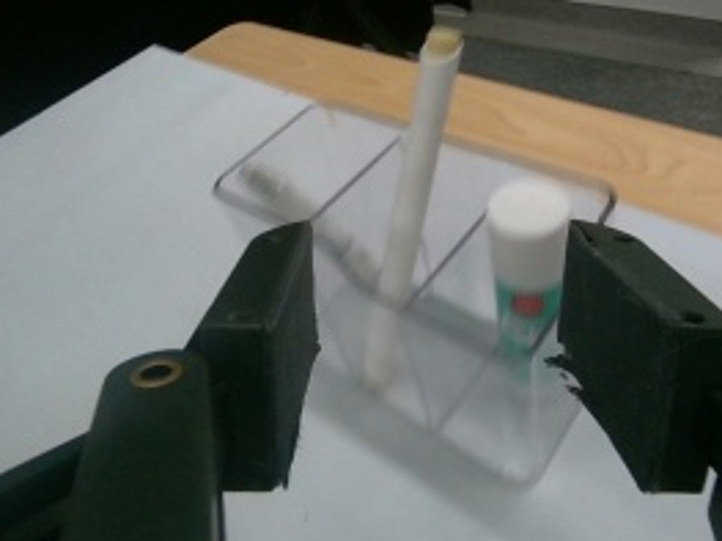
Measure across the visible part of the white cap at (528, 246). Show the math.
Actual size ≈ 3.5 cm
Edges: (528, 179), (528, 289)
Size in pixels = 289 − 179 = 110 px
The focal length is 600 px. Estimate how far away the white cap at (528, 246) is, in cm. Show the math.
Distance from the camera = focal length × actual size ÷ size in pixels = 600 × 3.5 ÷ 110 = 19.1 cm
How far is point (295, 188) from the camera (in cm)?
23.4
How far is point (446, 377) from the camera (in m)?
0.192
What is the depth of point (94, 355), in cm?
30.7
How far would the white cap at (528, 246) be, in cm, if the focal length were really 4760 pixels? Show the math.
Distance from the camera = focal length × actual size ÷ size in pixels = 4760 × 3.5 ÷ 110 = 151.5 cm
